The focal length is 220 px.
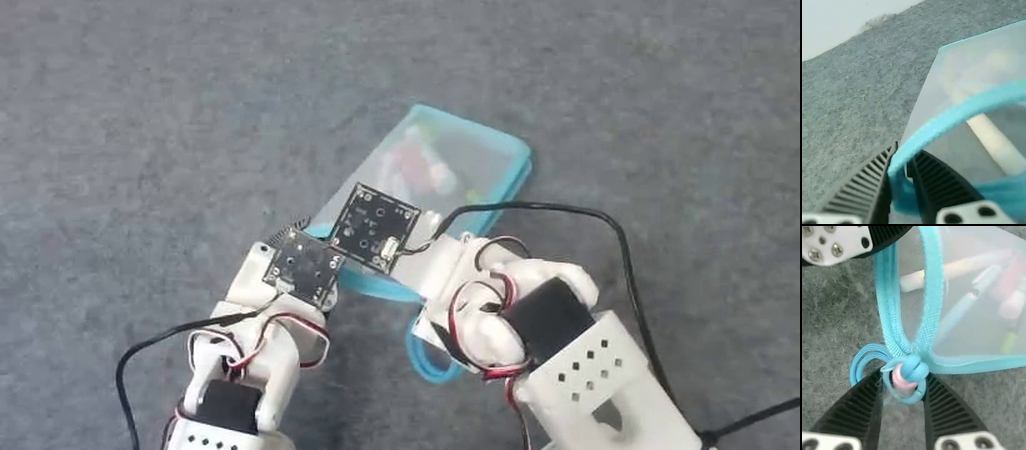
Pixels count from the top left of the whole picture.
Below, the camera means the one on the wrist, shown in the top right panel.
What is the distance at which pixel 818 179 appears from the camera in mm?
220

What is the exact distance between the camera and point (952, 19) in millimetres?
309

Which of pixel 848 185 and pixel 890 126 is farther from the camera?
pixel 890 126

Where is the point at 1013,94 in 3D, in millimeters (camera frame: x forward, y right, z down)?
(76, 35, -6)

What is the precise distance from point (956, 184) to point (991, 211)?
1.9 cm

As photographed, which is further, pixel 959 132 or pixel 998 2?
pixel 998 2

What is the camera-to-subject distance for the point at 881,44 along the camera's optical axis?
33.3 centimetres

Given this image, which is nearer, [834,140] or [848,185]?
[848,185]

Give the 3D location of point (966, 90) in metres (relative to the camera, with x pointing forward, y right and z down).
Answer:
(0.209, 0.051, -0.021)

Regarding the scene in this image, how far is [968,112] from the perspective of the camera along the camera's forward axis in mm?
86

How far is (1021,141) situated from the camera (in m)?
0.16

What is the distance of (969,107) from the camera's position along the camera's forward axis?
8.5cm

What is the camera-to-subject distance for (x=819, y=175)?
22.3 cm

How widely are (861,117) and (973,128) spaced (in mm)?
129

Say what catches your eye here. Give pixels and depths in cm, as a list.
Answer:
- blue zipper tape [987, 104]: 8.1 cm

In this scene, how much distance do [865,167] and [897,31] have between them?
0.925 ft

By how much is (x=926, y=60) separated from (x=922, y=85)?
4.3 cm

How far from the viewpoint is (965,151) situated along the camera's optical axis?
183 mm
